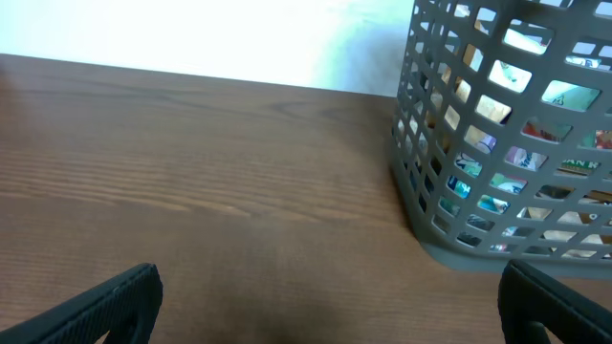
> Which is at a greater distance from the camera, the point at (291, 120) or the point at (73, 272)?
the point at (291, 120)
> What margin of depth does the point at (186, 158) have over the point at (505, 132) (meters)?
0.194 m
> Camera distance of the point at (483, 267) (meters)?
0.299 m
